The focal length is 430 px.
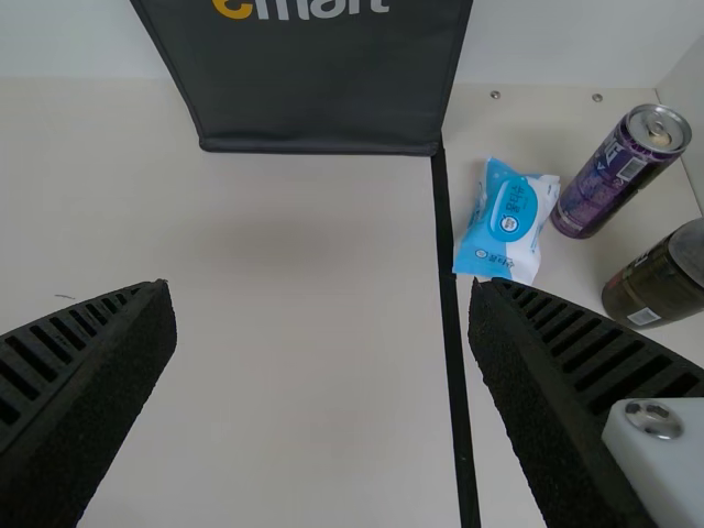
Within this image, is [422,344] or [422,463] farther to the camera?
[422,344]

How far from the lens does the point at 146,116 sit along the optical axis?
564 millimetres

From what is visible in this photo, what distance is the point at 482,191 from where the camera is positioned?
0.489m

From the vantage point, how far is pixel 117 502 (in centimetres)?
37.9

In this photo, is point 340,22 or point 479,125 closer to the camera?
point 340,22

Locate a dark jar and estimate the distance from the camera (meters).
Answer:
(661, 281), 0.379 meters

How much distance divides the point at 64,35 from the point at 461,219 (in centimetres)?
54.2

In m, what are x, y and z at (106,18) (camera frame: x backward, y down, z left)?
(-0.515, -0.296, 0.297)

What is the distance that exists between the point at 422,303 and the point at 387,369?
8.0 cm

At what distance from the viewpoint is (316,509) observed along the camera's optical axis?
379 millimetres

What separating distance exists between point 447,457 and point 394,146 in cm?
35.3

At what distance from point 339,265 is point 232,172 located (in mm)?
182

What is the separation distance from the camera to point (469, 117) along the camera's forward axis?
22.60 inches

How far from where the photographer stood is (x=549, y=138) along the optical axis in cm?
56.3

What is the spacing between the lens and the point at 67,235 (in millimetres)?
489

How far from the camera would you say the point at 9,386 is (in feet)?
0.237

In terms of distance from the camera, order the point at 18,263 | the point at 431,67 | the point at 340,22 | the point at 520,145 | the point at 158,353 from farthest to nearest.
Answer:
the point at 520,145
the point at 18,263
the point at 431,67
the point at 340,22
the point at 158,353

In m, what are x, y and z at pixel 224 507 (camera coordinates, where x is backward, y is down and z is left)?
(-0.379, 0.216, 0.113)

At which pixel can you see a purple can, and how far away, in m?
(617, 169), 0.395 m
